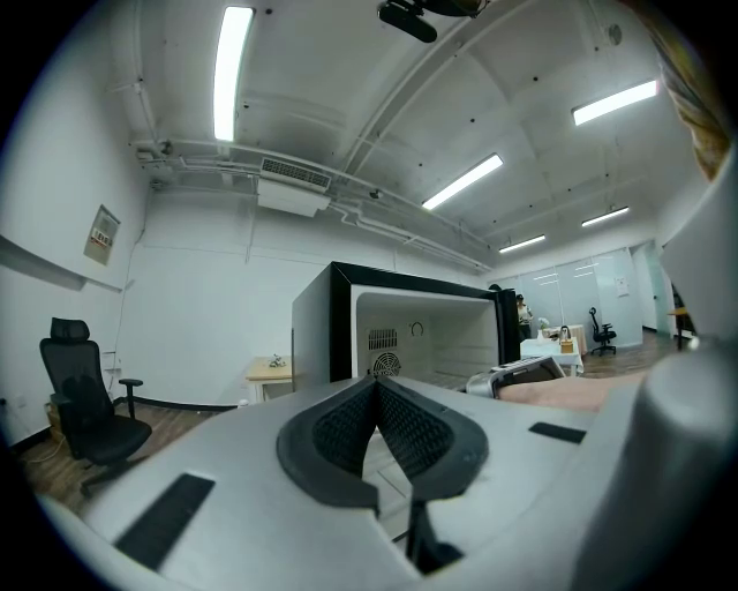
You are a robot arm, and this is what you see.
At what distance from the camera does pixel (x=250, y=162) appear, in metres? Approximately 1.7 m.
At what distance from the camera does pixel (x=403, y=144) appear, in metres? Approximately 1.9 m.
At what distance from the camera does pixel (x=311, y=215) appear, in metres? Approximately 2.4 m.
